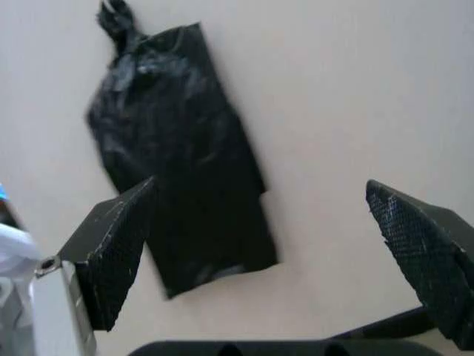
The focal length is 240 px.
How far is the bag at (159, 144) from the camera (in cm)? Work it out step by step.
True span ≈ 32.2 cm
Opposite edges: (104, 167), (237, 113)
Apparent span = √((237 - 104)² + (167 - 113)²) = 144 px
Distance from the camera = focal length · true span / apparent span = 240 · 32.2 / 144 = 53.7 cm
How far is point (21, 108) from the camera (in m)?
0.589
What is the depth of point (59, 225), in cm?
66.6
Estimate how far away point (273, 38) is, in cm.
46.4
